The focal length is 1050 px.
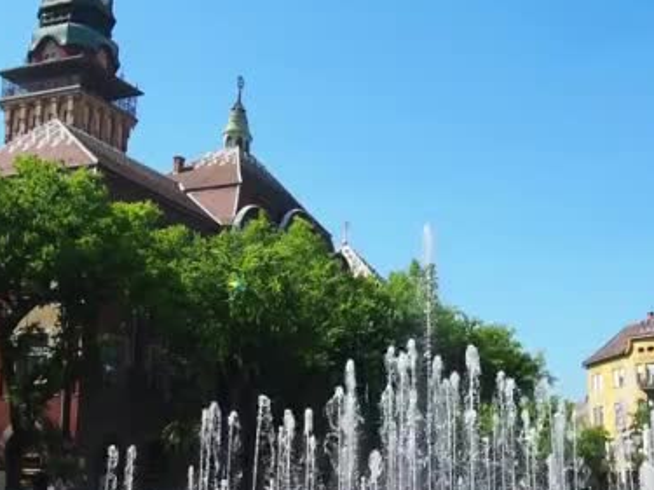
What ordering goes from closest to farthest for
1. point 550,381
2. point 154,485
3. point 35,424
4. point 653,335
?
point 35,424
point 154,485
point 550,381
point 653,335

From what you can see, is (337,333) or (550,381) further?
(550,381)

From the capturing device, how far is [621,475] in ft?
207

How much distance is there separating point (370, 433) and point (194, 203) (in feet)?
49.9

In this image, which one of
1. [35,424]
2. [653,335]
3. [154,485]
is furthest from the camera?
[653,335]

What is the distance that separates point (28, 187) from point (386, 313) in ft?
55.2

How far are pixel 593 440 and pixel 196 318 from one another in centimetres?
4254

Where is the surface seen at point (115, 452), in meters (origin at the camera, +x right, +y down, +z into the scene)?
(-7.48, 7.37, 37.44)

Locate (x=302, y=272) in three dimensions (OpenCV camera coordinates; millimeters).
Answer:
(-937, 1079, 40466)

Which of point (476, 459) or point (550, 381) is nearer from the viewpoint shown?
point (476, 459)

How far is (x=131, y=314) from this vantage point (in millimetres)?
39293

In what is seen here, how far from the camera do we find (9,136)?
72.3 meters

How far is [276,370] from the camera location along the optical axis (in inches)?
1564

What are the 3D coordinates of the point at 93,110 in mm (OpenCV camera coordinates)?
(-16198, -9313, 73468)

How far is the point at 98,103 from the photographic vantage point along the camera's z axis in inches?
2900

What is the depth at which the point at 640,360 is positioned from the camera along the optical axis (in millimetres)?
71016

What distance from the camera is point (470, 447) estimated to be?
3441cm

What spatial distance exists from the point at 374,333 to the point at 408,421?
26.9 ft

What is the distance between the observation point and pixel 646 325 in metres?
73.7

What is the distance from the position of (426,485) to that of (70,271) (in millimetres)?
13917

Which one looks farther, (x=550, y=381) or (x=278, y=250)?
(x=550, y=381)

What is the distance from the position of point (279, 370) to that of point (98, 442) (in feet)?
23.2

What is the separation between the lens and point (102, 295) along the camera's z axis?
32470 millimetres
